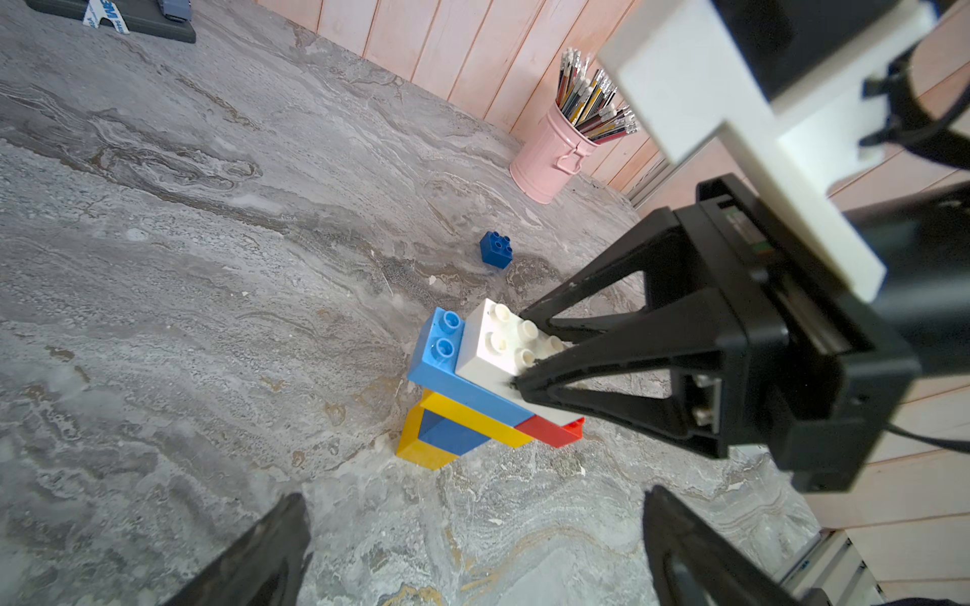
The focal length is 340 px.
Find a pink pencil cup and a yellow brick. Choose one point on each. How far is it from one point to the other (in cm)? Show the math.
Pink pencil cup: pixel (557, 148), depth ≈ 48.3 cm
Yellow brick: pixel (436, 402), depth ≈ 16.1 cm
Difference across the image ≈ 28.9 cm
Depth difference = 48.3 − 16.1 = 32.2 cm
Total distance = √(difference across the image² + depth difference²) = √(28.9² + 32.2²) = 43.3 cm
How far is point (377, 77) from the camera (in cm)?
47.6
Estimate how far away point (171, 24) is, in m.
0.31
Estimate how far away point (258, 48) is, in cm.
37.5
